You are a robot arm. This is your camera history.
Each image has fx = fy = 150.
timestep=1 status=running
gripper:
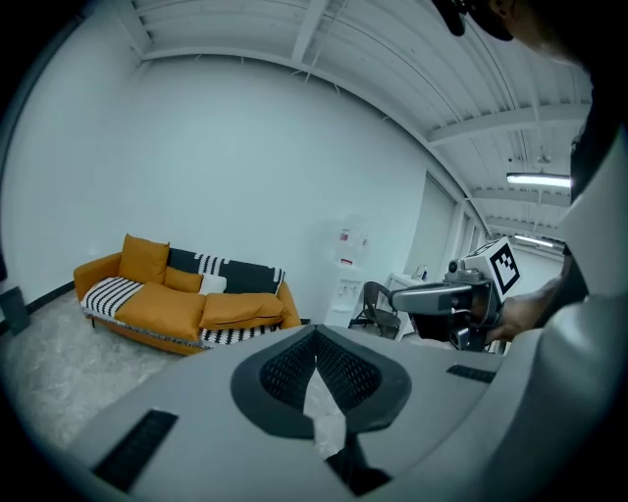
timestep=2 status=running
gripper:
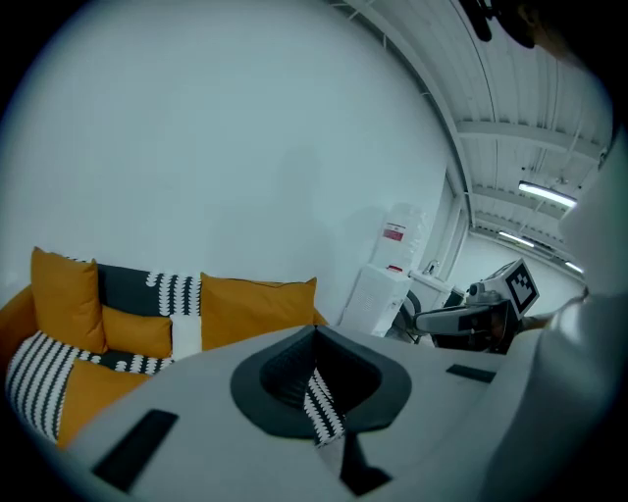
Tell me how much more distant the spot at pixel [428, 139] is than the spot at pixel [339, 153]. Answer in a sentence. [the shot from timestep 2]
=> I'd say 37 cm.
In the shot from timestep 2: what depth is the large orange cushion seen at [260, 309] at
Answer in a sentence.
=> I'd estimate 53 cm.
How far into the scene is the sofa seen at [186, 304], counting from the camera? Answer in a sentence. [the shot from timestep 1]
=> The camera is 70 cm from the sofa seen at [186, 304].
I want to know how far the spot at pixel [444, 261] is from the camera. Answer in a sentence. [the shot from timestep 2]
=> That's 281 cm.
